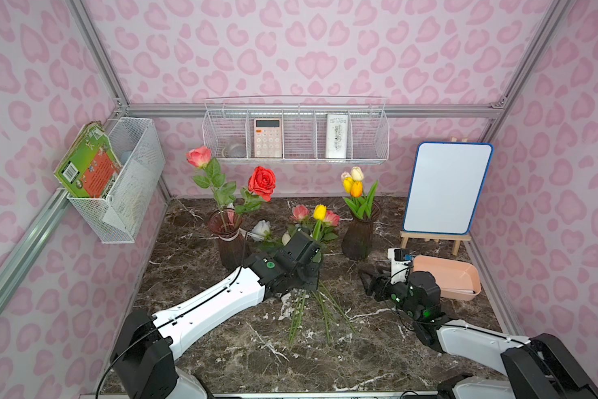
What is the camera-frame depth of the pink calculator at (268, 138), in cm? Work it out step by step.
True span: about 12.7 cm
Edge pixels: (268, 117), (268, 158)
Span in pixels = 158 - 117 = 41 px
Focal length: about 300 px
Distance from the camera = focal length * true span / span in pixels = 300 * 12.7 / 41 = 92.9 cm
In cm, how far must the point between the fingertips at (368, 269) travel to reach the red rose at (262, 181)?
40.4
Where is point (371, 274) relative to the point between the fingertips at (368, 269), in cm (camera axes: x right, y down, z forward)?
-1.0, -0.1, -8.3
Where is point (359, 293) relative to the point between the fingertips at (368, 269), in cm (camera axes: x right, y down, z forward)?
-1.0, 8.8, 7.6
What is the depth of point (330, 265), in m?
1.03
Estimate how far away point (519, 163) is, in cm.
93.8
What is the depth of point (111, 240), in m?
0.81
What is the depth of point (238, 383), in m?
0.80
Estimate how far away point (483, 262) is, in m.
1.08
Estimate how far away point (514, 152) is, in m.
0.96
